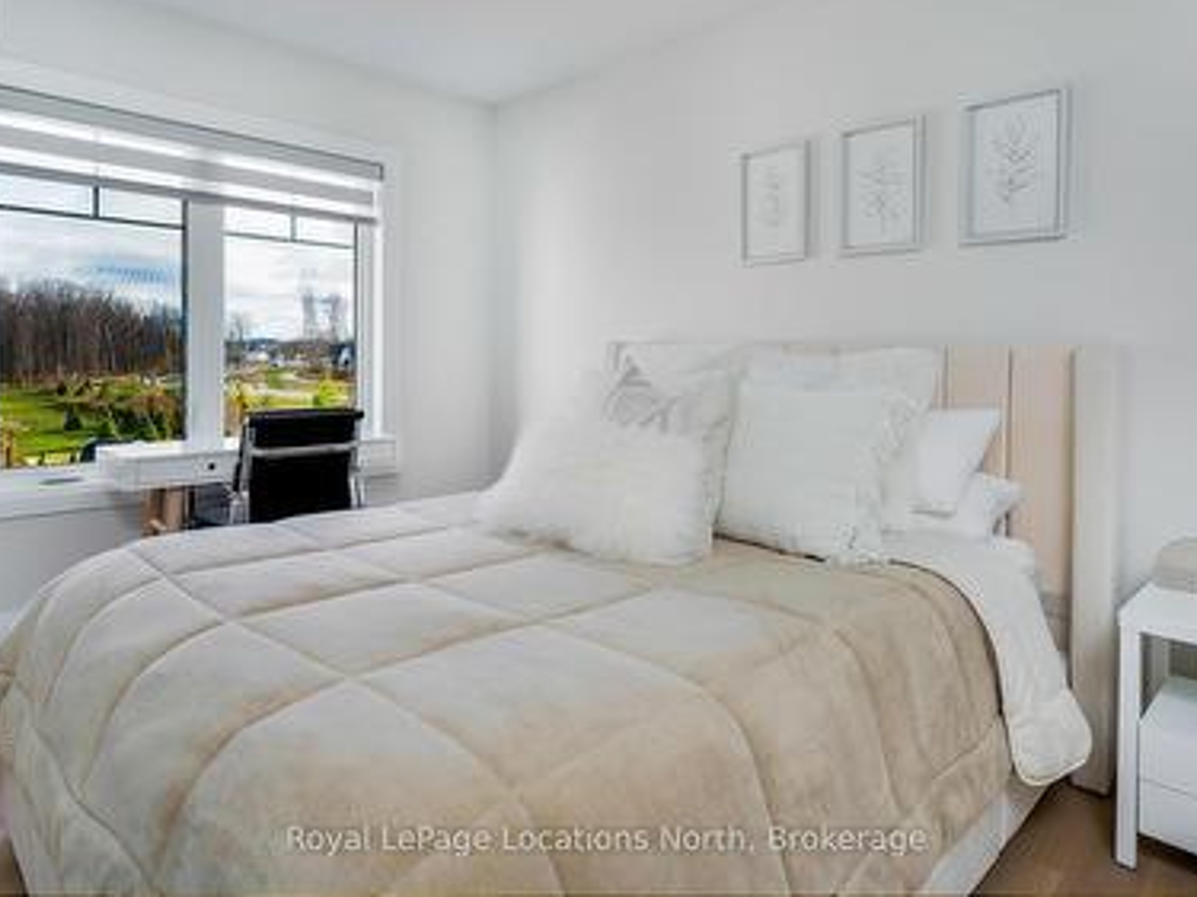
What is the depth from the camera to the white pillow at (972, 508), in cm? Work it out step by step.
Edge pixels: (917, 529), (1002, 476)
Real size across the line of sight ≈ 27.6 cm
Size in the image = sqrt((1002 - 917)^2 + (529 - 476)^2) = 100 px
Focal length ≈ 750 px
Depth = focal length * real size / size in the image = 750 * 27.6 / 100 = 207.0 cm
